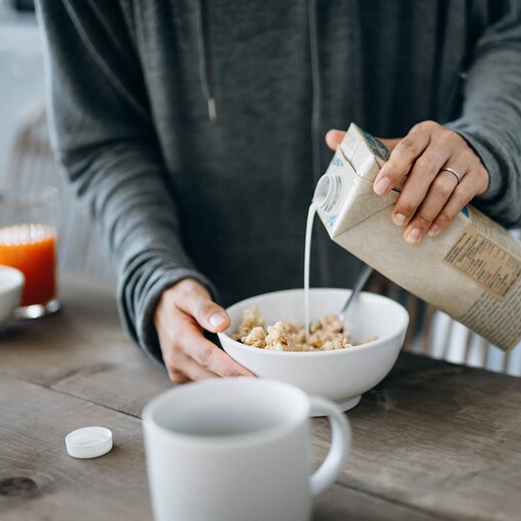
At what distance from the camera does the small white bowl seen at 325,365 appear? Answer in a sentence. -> The z-distance from the camera to the small white bowl seen at 325,365 is 858 mm.
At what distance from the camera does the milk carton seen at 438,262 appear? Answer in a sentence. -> The z-distance from the camera to the milk carton seen at 438,262 is 897 mm.
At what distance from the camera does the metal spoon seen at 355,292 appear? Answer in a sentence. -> The z-distance from the camera to the metal spoon seen at 355,292 is 977 mm.
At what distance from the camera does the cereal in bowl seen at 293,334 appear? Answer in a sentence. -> The z-distance from the camera to the cereal in bowl seen at 293,334 is 965 mm.
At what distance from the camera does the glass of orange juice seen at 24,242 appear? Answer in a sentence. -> The z-distance from the camera to the glass of orange juice seen at 24,242 is 1200 mm.
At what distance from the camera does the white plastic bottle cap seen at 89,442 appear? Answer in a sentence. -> The z-distance from the camera to the white plastic bottle cap seen at 89,442 is 864 mm.
